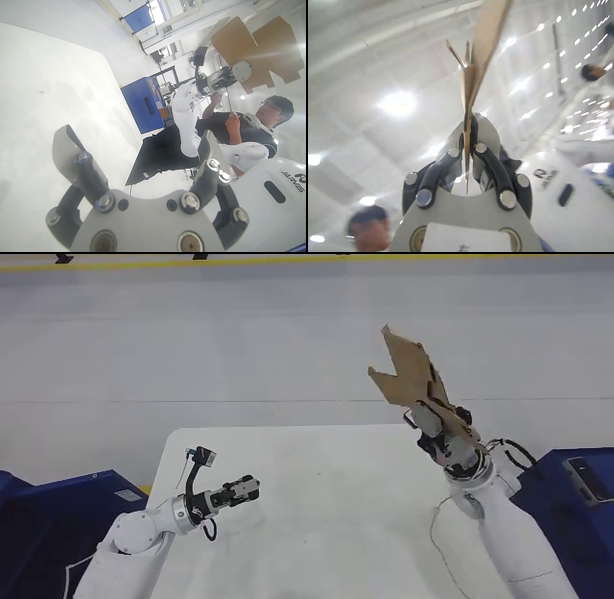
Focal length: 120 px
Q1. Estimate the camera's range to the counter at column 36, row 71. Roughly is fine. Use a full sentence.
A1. The camera is separated from the counter at column 36, row 71 by 27 cm.

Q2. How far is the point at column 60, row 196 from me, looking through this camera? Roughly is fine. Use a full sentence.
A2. From where the picture was taken, the point at column 60, row 196 is about 25 cm away.

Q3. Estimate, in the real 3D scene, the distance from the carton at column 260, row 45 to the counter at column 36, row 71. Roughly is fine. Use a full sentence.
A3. The distance separating the carton at column 260, row 45 and the counter at column 36, row 71 is roughly 57 cm.

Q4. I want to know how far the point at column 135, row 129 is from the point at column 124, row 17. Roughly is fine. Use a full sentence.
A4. Measured in 3D, the distance from the point at column 135, row 129 to the point at column 124, row 17 is 493 cm.

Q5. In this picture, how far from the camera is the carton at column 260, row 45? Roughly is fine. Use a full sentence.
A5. Measured from the camera, the carton at column 260, row 45 is 26 cm away.

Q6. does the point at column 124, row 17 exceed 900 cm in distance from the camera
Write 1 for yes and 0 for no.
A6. 0

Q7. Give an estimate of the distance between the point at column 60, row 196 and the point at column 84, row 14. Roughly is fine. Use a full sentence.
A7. distance from the point at column 60, row 196 to the point at column 84, row 14 is roughly 283 cm

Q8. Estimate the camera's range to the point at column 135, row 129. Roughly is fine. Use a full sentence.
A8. In this image, the depth of the point at column 135, row 129 is roughly 74 cm.

